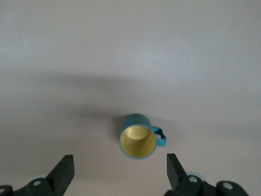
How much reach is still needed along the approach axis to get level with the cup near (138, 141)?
256 mm
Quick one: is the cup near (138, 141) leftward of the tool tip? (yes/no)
no
